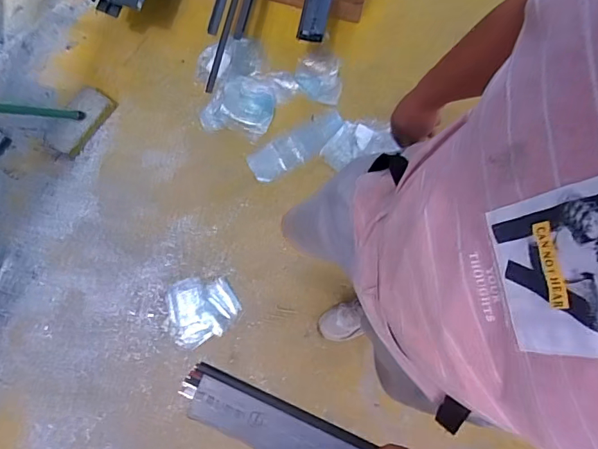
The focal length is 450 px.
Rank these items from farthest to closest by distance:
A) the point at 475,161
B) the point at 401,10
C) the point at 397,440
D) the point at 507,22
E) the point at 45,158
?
the point at 401,10, the point at 45,158, the point at 397,440, the point at 507,22, the point at 475,161

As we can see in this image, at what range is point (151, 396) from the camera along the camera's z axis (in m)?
1.404

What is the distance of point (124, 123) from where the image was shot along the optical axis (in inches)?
60.12

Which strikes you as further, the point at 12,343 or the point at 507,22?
the point at 12,343

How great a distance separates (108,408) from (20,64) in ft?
4.002

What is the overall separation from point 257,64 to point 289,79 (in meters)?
0.127

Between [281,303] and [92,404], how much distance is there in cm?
67.8

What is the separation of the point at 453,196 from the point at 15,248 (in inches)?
60.34

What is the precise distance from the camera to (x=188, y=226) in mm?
1500

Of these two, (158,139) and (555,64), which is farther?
(158,139)

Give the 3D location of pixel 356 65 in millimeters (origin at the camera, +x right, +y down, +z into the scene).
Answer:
(211, -583, 1675)

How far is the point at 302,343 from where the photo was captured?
4.751 ft

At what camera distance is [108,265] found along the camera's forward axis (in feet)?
4.823

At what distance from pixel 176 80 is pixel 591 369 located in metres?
1.552

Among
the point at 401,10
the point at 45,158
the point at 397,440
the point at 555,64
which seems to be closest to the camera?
the point at 555,64

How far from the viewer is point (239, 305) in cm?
146.0

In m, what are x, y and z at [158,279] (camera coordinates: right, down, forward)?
(-0.466, 0.182, 1.469)

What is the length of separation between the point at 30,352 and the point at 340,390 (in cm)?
99.5

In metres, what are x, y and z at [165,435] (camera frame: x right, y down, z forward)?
(-0.419, 0.658, 1.391)

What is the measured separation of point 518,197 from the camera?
0.288 m

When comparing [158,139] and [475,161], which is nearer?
[475,161]

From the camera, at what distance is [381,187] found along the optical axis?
59.8 cm

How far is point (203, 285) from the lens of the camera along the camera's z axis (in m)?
1.477
